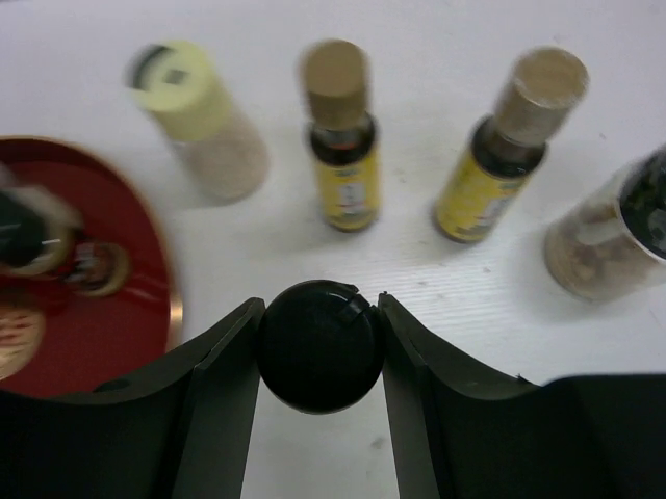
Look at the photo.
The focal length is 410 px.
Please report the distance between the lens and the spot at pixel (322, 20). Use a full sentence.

From the lens, the spot at pixel (322, 20) is about 35.7 centimeters away.

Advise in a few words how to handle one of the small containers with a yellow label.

Grip its body gently, keeping it upright.

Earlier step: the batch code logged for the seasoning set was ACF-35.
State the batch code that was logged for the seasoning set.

The logged batch code was ACF-35.

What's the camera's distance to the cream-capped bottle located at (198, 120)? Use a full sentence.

The estimated depth of the cream-capped bottle located at (198, 120) from the camera is 23.0 centimeters.

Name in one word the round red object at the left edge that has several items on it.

Tray

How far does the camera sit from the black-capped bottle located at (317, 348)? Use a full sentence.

Relative to the camera, the black-capped bottle located at (317, 348) sits at a depth of 12.7 centimeters.

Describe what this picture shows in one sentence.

A black gripper is over a white surface with several small capped containers standing on it and a round red tray holding more items at the left.

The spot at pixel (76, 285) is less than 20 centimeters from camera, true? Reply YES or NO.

NO.

